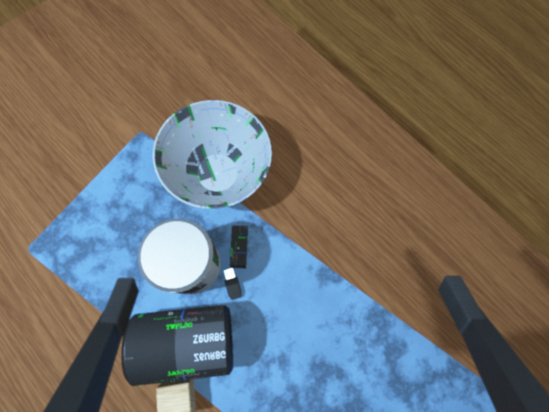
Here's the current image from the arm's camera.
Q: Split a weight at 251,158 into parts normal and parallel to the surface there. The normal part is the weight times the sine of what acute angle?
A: 32 deg
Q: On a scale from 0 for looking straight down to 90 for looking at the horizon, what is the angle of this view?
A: 16 deg
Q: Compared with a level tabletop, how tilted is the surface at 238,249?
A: 0 deg
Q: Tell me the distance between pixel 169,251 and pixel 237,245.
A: 0.102 meters
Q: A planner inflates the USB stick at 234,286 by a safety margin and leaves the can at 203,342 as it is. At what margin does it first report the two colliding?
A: 0.016 meters
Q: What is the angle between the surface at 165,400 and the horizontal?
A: 0 deg
